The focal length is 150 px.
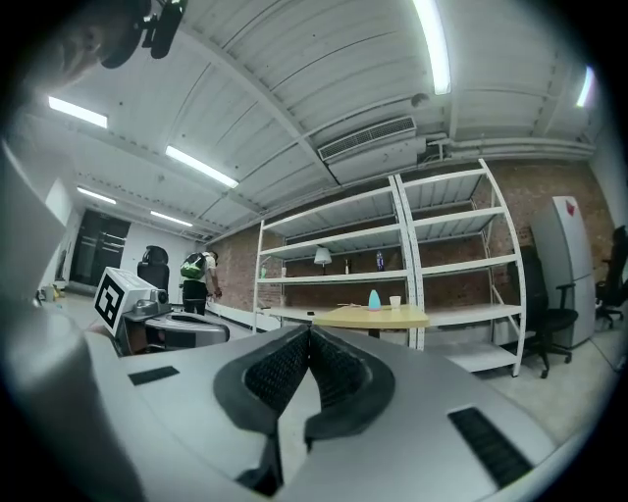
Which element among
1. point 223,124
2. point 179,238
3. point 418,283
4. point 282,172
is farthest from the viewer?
point 179,238

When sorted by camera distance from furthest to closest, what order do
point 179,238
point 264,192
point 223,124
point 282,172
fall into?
point 179,238 → point 264,192 → point 282,172 → point 223,124

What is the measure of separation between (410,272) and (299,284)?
1747mm

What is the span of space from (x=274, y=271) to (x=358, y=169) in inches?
90.39

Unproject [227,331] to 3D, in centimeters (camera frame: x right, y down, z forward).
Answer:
(-10.5, 10.1, 16.0)

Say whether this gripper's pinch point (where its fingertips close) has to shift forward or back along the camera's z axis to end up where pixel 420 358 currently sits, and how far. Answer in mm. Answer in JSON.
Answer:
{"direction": "back", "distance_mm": 51}

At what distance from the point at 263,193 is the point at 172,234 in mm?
4211

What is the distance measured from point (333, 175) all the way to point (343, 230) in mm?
965

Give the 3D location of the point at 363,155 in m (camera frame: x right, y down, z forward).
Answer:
(0.695, -1.276, 1.690)

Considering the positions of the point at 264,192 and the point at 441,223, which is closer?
the point at 441,223

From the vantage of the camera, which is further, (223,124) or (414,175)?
(414,175)

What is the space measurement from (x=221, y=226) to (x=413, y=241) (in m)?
5.111

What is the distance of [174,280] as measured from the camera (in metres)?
4.139

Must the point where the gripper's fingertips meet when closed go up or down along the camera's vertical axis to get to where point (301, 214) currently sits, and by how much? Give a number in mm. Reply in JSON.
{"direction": "up", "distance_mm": 552}

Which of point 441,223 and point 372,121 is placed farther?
point 372,121

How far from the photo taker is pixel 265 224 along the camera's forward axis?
3.454 m

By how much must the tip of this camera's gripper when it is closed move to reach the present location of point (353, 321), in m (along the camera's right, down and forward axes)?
(0.223, 0.293, 0.585)

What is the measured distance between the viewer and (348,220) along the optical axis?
2.054 m

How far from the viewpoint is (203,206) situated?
325.7cm

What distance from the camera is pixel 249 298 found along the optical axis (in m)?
3.078

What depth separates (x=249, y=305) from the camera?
9.965ft

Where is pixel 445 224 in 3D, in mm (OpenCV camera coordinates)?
(1284, -269, 1110)

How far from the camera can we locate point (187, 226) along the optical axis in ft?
13.377

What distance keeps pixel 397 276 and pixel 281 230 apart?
6.043 ft

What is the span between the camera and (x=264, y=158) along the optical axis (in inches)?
81.87

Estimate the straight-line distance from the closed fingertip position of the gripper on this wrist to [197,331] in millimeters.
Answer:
134

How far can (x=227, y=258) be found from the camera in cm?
403.4
